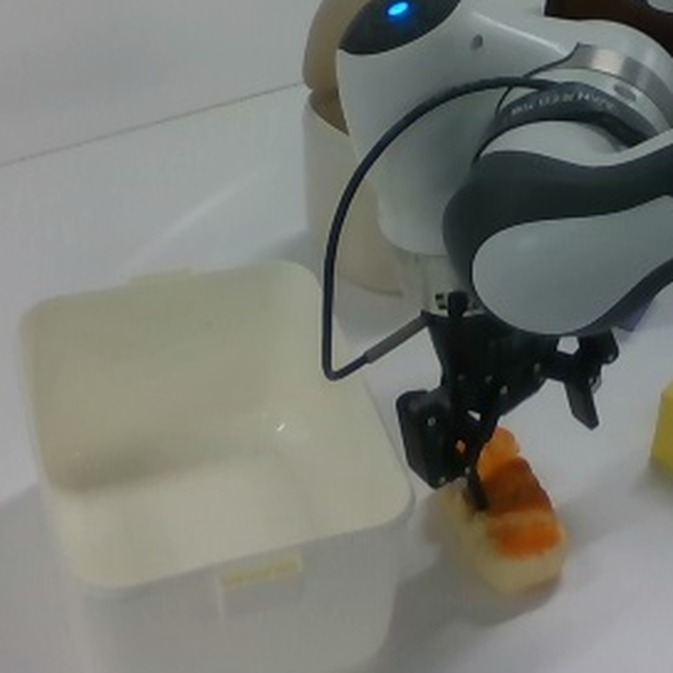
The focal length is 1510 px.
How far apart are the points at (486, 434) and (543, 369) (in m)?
0.051
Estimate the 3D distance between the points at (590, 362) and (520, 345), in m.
0.104
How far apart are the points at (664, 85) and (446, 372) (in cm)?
24.0
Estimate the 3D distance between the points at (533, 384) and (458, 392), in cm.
5.7
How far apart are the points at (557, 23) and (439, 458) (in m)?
0.288
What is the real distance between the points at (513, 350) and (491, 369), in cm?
1.8
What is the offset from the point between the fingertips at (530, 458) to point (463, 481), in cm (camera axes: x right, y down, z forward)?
-4.1, 0.5, -4.3
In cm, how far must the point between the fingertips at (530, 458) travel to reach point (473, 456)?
6.6
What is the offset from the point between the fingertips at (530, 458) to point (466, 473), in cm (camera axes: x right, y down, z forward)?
-4.0, -0.2, -5.4
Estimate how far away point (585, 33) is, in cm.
75.9
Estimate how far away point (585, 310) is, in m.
0.688
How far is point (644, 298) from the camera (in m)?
0.694
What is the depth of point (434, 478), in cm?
90.0
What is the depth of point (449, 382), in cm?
89.8
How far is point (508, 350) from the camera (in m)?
0.860
